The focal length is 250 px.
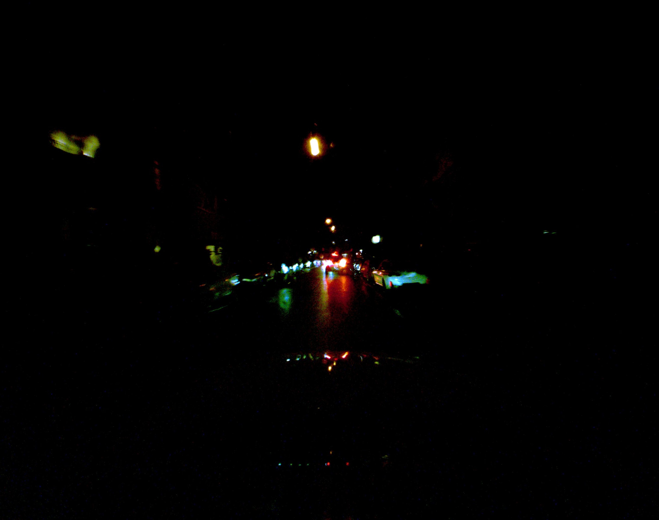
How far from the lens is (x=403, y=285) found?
10.1 m

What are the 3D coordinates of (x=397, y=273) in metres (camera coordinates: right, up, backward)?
(2.58, -0.59, -10.08)

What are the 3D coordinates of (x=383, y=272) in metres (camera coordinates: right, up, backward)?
(2.20, -0.61, -10.92)

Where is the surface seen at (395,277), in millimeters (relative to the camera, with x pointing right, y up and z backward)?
(2520, -769, -10082)

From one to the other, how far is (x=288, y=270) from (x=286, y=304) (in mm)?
6904

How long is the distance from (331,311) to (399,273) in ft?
12.8

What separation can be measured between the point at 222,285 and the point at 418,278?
25.4 ft

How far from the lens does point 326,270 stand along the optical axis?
23.1 m

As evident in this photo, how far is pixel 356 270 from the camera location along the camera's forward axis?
67.8 ft

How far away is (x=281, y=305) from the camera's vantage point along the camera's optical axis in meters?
8.61

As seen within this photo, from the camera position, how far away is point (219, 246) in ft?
63.3

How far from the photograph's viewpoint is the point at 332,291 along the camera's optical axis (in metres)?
11.9

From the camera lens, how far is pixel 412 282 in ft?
32.7

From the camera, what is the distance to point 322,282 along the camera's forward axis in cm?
1554

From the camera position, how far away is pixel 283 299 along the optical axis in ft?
32.9
